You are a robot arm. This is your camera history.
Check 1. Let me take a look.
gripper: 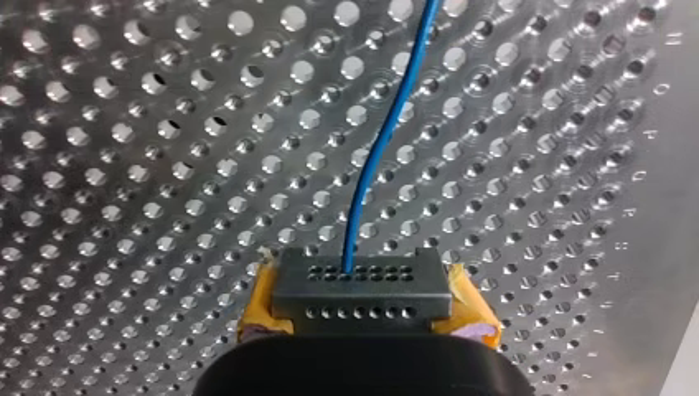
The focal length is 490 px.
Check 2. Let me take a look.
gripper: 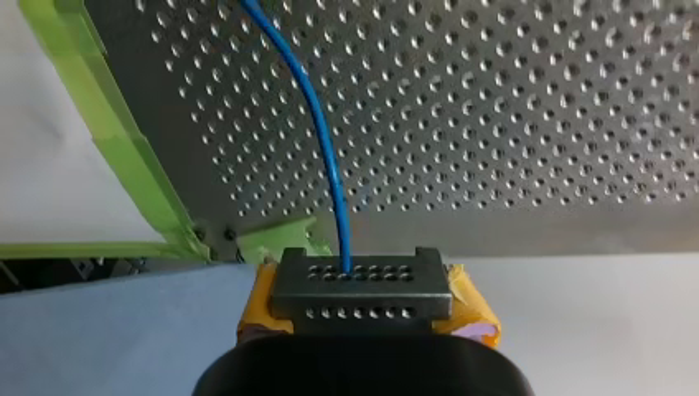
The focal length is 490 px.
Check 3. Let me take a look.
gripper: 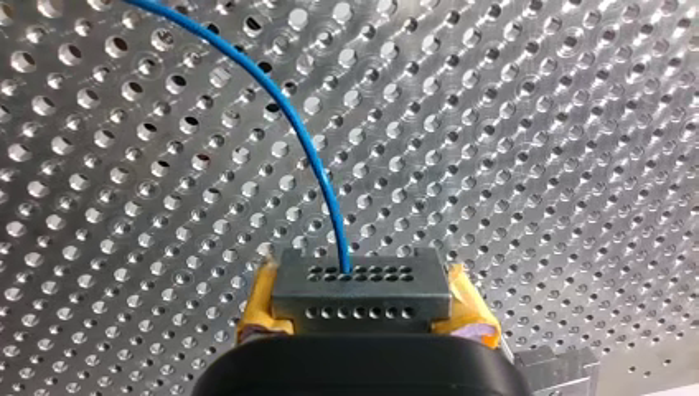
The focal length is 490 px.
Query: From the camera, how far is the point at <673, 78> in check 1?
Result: About 0.198 metres from the camera.
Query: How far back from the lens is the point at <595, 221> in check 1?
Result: It's 0.237 metres away.
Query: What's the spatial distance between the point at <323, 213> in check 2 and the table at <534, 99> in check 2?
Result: Straight line: 0.187 metres.
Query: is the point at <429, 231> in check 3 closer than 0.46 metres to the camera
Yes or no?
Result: Yes
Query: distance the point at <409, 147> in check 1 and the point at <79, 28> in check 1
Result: About 0.137 metres, straight-line.
